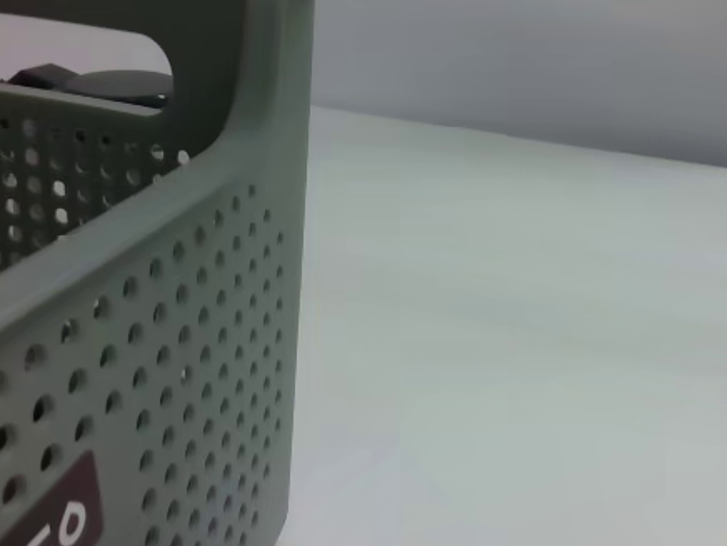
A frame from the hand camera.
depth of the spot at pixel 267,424 Estimated at 28.9 cm.
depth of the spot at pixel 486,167 Estimated at 72.1 cm.
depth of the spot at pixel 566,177 Estimated at 71.0 cm.
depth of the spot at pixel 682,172 Estimated at 73.2 cm.
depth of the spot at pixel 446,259 Estimated at 57.0 cm.
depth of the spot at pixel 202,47 Estimated at 32.0 cm.
